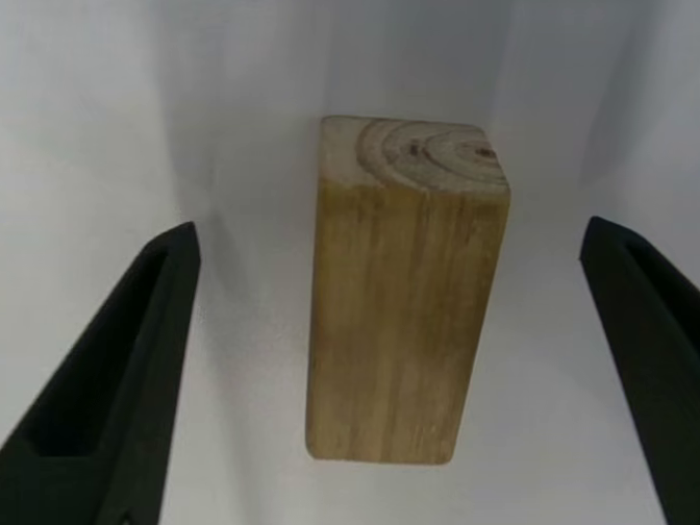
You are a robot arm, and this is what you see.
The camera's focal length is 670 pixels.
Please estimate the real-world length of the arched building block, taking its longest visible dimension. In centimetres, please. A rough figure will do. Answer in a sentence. I'd put the arched building block at 6 cm.
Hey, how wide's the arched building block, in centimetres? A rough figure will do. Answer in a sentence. My estimate is 3 cm.
